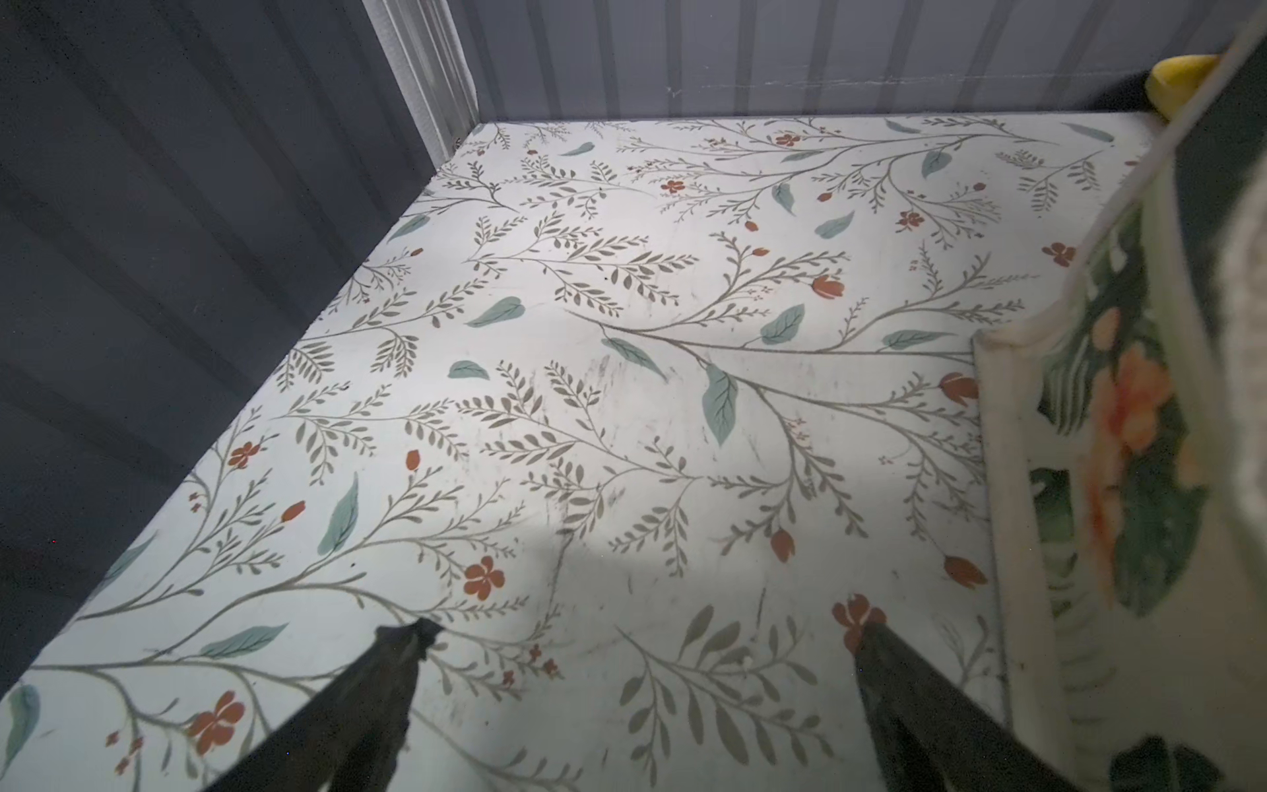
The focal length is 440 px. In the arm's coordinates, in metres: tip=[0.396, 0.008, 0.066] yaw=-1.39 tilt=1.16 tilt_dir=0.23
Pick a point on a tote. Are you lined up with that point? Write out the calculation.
Tote: at (1124, 425)
Going straight down, the gripper lands at: (649, 694)
Gap right in the picture ≈ 0.134 m
Gap up in the picture ≈ 0.048 m
Picture right, in the arm's axes = (cos(yaw), sin(yaw)) = (cos(-1.39), sin(-1.39)) = (0.180, -0.984)
Picture up, in the arm's axes = (-sin(yaw), cos(yaw)) = (0.984, 0.180)
Move = gap right × picture right + gap up × picture up = 0.134 × (0.180, -0.984) + 0.048 × (0.984, 0.180) = (0.071, -0.123) m
Goal = tip + move = (0.396, 0.008) + (0.071, -0.123) = (0.467, -0.115) m
Length of the move = √(0.071² + (-0.123)²) = 0.142 m
Lined up (within 0.02 m)? 0.142 ≥ 0.02, so no
